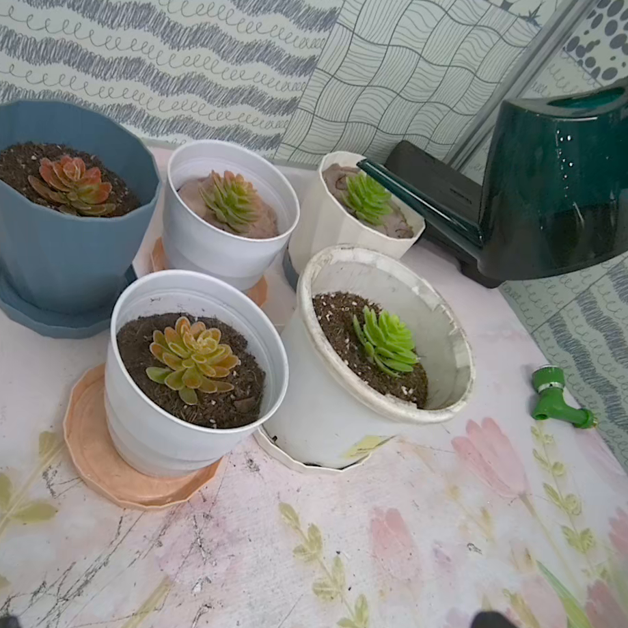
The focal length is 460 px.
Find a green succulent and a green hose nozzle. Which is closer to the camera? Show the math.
Green succulent: pixel (383, 331), depth: about 39.7 cm
Green hose nozzle: pixel (547, 380), depth: about 65.5 cm
Comparison: 39.7 < 65.5
Answer: green succulent
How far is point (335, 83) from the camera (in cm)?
68.4
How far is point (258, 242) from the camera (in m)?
0.403
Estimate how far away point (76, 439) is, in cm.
36.7
